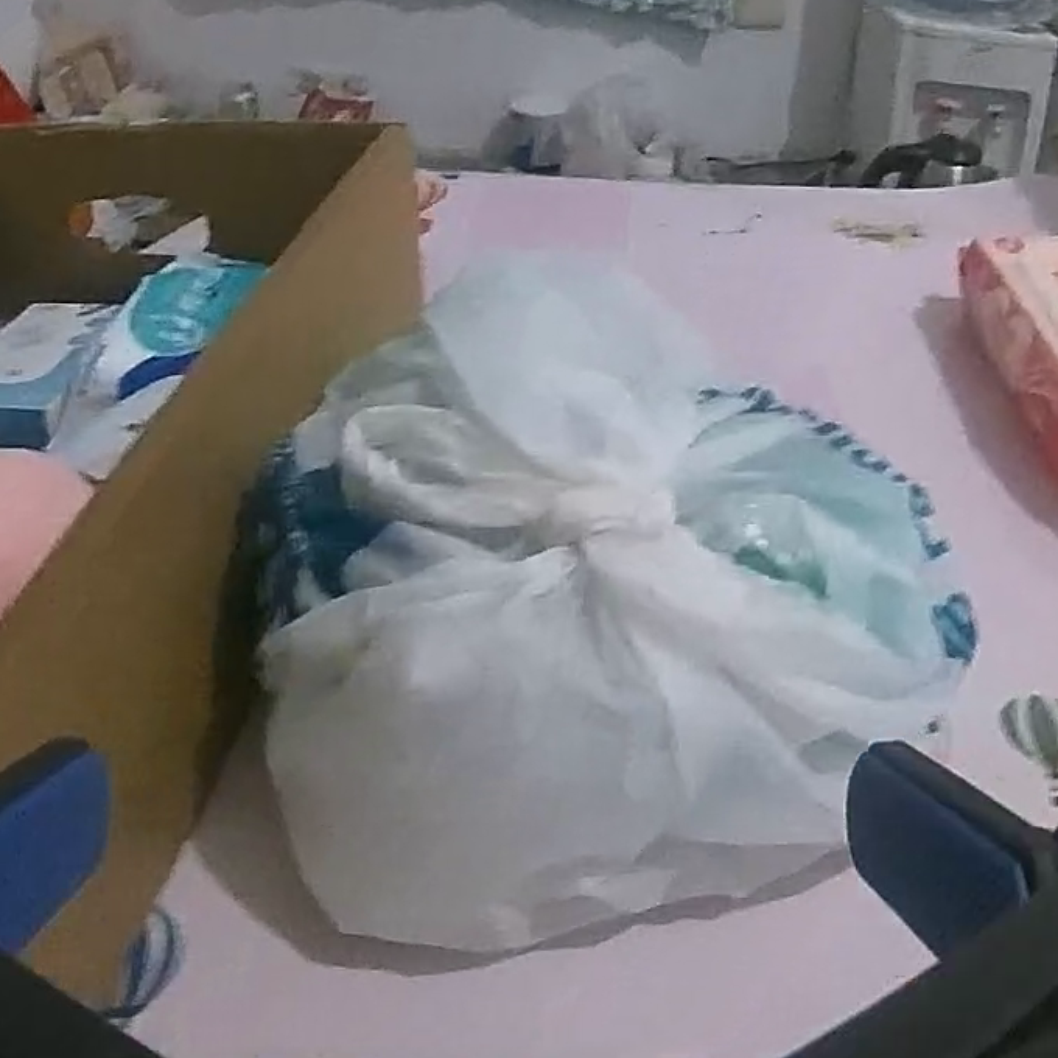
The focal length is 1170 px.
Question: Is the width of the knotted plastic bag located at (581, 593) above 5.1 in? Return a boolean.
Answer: True

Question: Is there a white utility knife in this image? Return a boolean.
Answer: False

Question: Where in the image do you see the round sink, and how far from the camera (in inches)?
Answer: Can't see any round sink.

